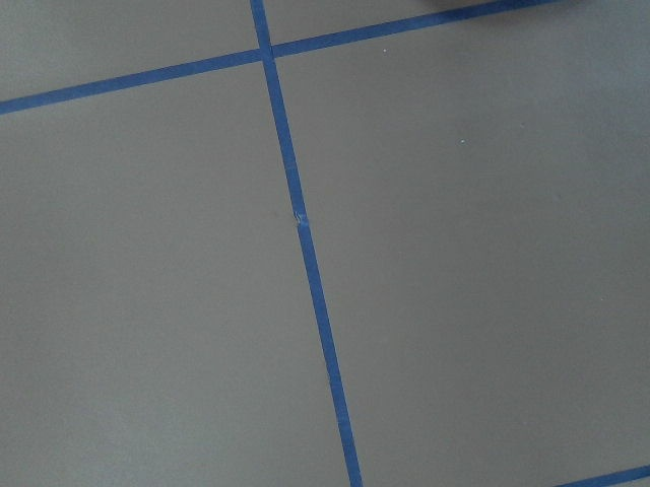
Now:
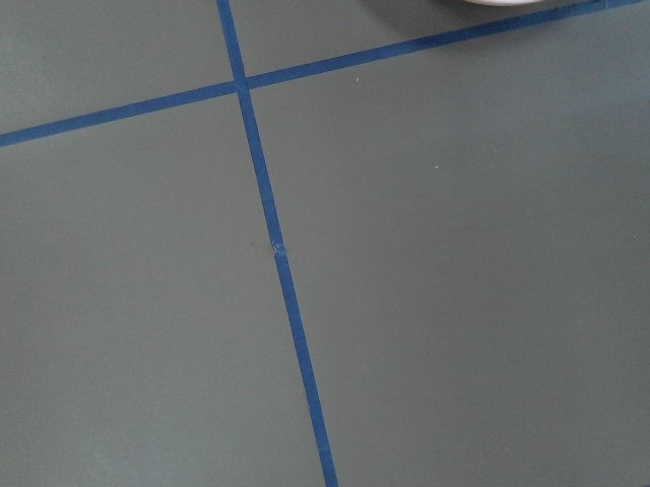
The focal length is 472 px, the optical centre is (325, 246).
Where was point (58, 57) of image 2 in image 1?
[81, 19]
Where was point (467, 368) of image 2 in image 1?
[485, 343]
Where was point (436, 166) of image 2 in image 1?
[461, 141]
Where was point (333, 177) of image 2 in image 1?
[358, 148]
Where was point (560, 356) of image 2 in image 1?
[577, 333]
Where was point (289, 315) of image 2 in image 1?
[311, 286]
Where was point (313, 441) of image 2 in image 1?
[331, 411]
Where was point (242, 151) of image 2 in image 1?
[266, 121]
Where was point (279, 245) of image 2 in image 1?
[302, 215]
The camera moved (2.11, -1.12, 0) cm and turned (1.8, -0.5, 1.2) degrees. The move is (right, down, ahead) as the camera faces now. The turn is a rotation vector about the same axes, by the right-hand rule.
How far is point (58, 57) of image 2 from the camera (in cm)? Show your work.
In image 1: (81, 19)
Lens distortion: small
Without the rotation = (81, 19) rotated by (-1.8, 0.5, -1.2) degrees = (85, 43)
Shift in x = 85 − 58 = 27 px
Pixels from centre = 85 − 325 = -240 px
Depth = (focal length × move right − pixels from centre × move ahead) ÷ shift = (472 × 2.11 − (-240) × 0) ÷ 27 = (995.92 − 0) ÷ 27 = 995.92 ÷ 27 = 36.9 cm
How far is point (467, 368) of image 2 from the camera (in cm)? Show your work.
In image 1: (485, 343)
Lens distortion: small
Without the rotation = (485, 343) rotated by (-1.8, 0.5, -1.2) degrees = (493, 355)
Shift in x = 493 − 467 = 26 px
Pixels from centre = 493 − 325 = 168 px
Depth = (focal length × move right − pixels from centre × move ahead) ÷ shift = (472 × 2.11 − 168 × 0) ÷ 26 = (995.92 − 0) ÷ 26 = 995.92 ÷ 26 = 38.3 cm
